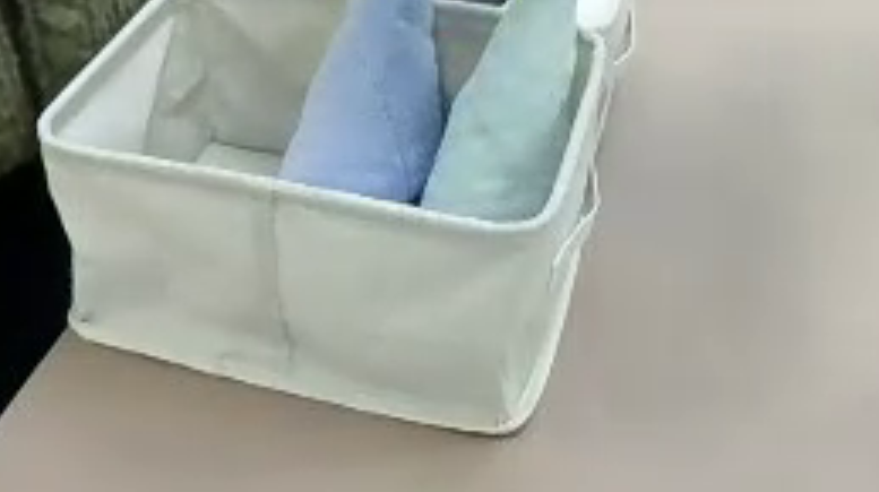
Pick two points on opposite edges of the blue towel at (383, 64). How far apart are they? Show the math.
Actual size ≈ 6.6 cm
Opposite edges: (329, 45), (438, 85)
Apparent size = √((438 - 329)² + (85 - 45)²) = 116 px
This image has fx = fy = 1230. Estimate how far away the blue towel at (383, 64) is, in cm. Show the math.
Depth = focal length × actual size / apparent size = 1230 × 6.6 / 116 = 70.0 cm
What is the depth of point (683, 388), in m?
0.680
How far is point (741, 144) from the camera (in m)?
0.863
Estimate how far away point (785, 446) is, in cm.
64.2
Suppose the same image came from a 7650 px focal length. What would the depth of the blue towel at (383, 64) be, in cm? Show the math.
Depth = focal length × actual size / apparent size = 7650 × 6.6 / 116 = 435.3 cm
